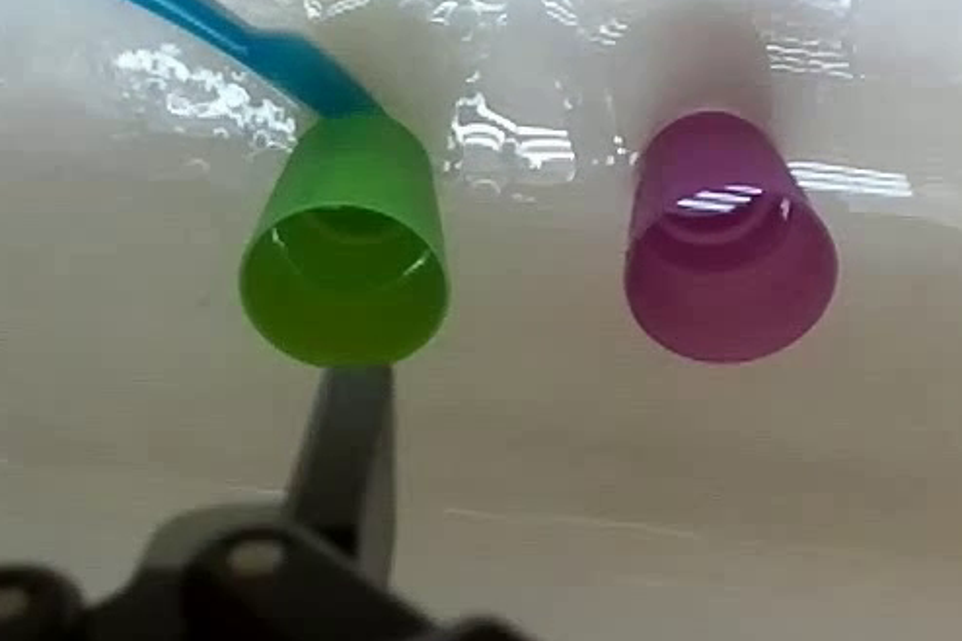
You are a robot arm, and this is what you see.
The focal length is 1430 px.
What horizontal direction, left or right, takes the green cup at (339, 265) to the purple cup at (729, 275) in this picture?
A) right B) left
A) right
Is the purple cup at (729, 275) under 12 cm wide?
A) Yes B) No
A) Yes
